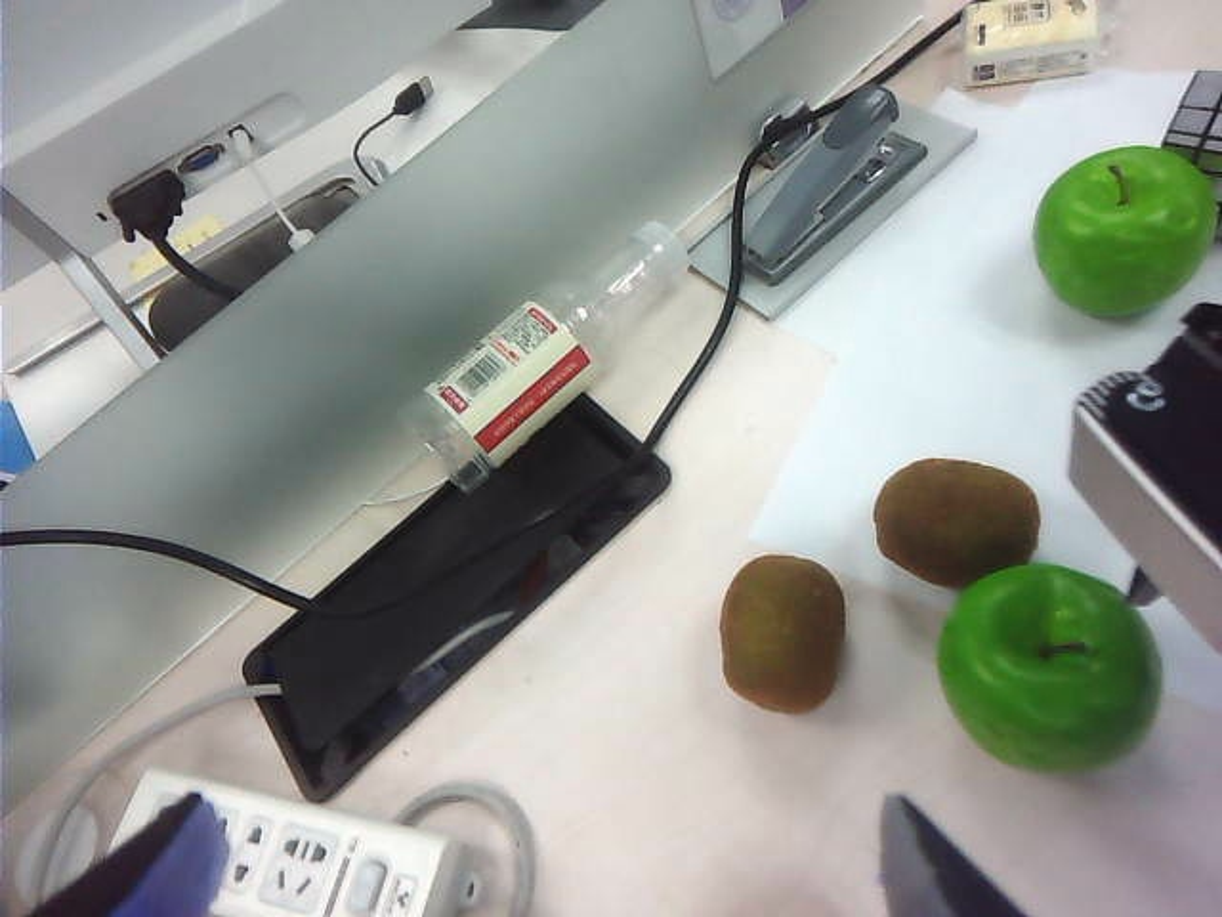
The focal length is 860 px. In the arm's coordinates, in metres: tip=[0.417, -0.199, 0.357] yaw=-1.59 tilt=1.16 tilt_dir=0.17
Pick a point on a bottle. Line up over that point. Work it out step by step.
Bottle: pixel (541, 358)
Where the gripper would land: below the picture
Gap right in the picture ≈ -0.144 m
Gap up in the picture ≈ 0.312 m
Picture right, in the arm's axes = (cos(yaw), sin(yaw)) = (cos(-1.59), sin(-1.59)) = (-0.019, -1.000)
Picture up, in the arm's axes = (-sin(yaw), cos(yaw)) = (1.000, -0.019)
Move = gap right × picture right + gap up × picture up = -0.144 × (-0.019, -1.000) + 0.312 × (1.000, -0.019) = (0.315, 0.138) m
New position = tip + move = (0.417, -0.199) + (0.315, 0.138) = (0.732, -0.061) m
Distance to move = √(0.315² + 0.138²) = 0.344 m
Lined up before the move (within 0.02 m)? 0.344 ≥ 0.02, so no
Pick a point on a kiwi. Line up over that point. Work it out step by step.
Kiwi: pixel (957, 520)
Where the gripper would land: below the picture
Gap right in the picture ≈ 0.057 m
Gap up in the picture ≈ 0.179 m
Picture right, in the arm's axes = (cos(yaw), sin(yaw)) = (cos(-1.59), sin(-1.59)) = (-0.019, -1.000)
Picture up, in the arm's axes = (-sin(yaw), cos(yaw)) = (1.000, -0.019)
Move = gap right × picture right + gap up × picture up = 0.057 × (-0.019, -1.000) + 0.179 × (1.000, -0.019) = (0.178, -0.060) m
New position = tip + move = (0.417, -0.199) + (0.178, -0.060) = (0.595, -0.259) m
Distance to move = √(0.178² + (-0.060)²) = 0.188 m
Lined up before the move (within 0.02 m)? 0.188 ≥ 0.02, so no
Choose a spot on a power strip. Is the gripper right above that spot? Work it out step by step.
Power strip: pixel (302, 858)
Where the gripper would land: below the picture
Gap right in the picture ≈ -0.257 m
Gap up in the picture ≈ 0.056 m
Picture right, in the arm's axes = (cos(yaw), sin(yaw)) = (cos(-1.59), sin(-1.59)) = (-0.019, -1.000)
Picture up, in the arm's axes = (-sin(yaw), cos(yaw)) = (1.000, -0.019)
Move = gap right × picture right + gap up × picture up = -0.257 × (-0.019, -1.000) + 0.056 × (1.000, -0.019) = (0.061, 0.256) m
New position = tip + move = (0.417, -0.199) + (0.061, 0.256) = (0.478, 0.057) m
Distance to move = √(0.061² + 0.256²) = 0.263 m
Lined up (within 0.02 m)? 0.263 ≥ 0.02, so no
